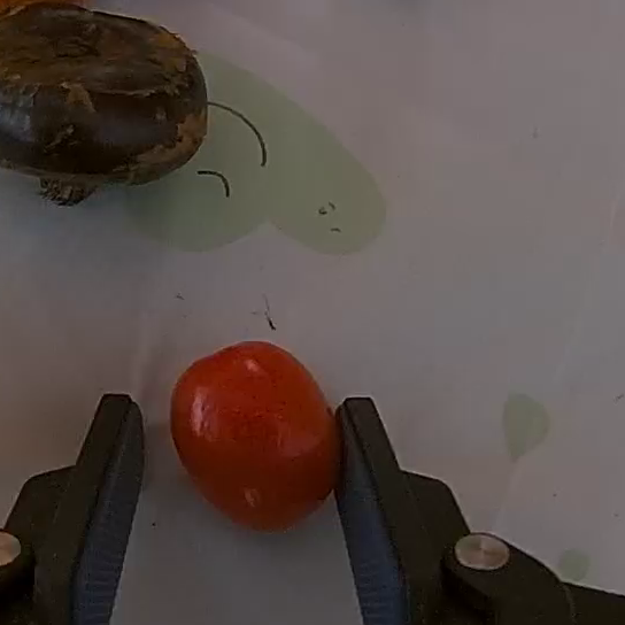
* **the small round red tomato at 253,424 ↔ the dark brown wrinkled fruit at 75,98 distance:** 2.4 inches
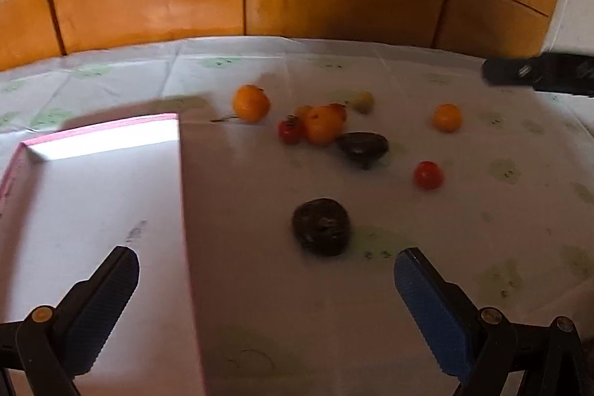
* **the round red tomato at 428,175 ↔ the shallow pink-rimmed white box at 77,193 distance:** 12.9 inches
